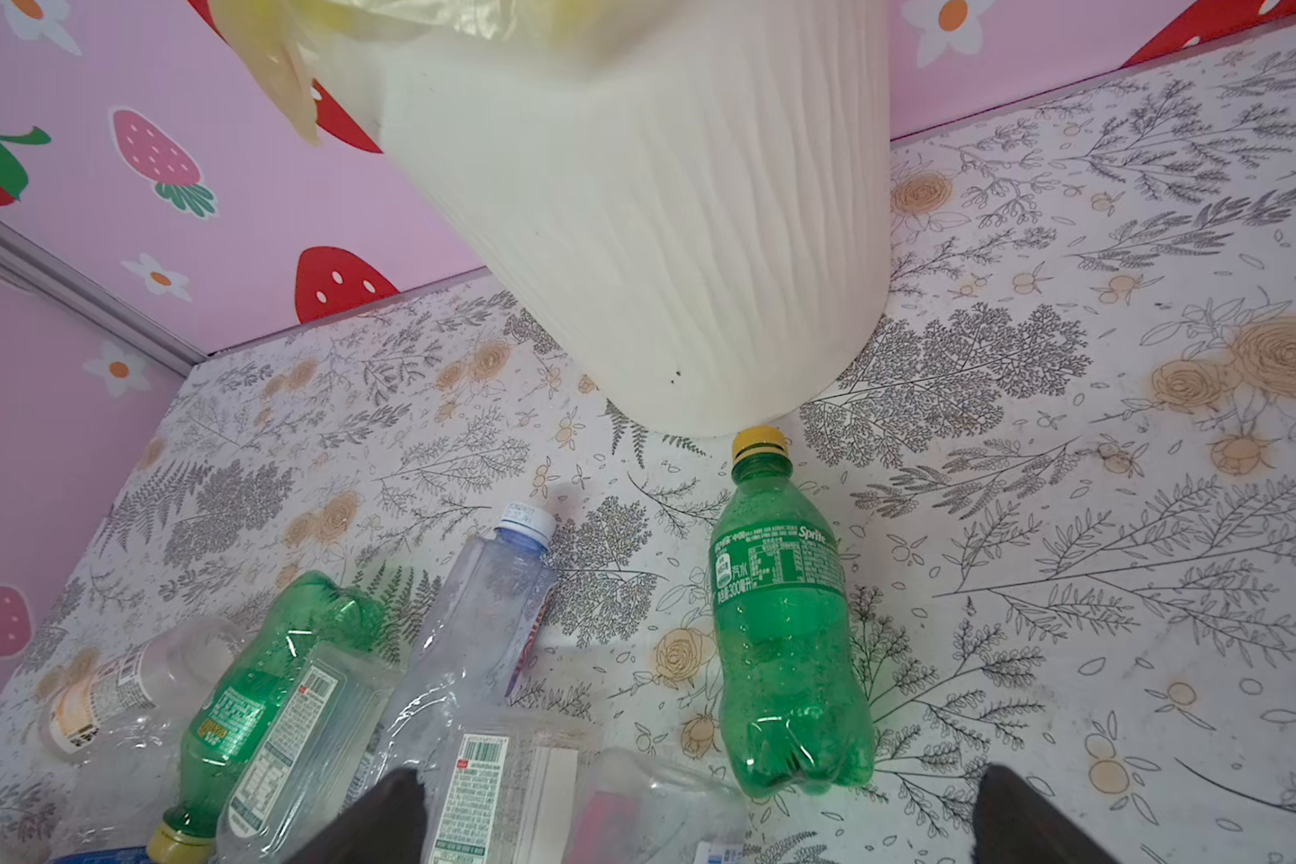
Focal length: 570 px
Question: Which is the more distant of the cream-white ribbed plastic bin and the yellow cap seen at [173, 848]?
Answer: yellow cap

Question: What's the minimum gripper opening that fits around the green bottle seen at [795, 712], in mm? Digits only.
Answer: 57

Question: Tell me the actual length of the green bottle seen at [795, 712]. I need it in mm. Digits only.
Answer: 162

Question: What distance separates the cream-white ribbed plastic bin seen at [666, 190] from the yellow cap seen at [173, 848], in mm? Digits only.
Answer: 421

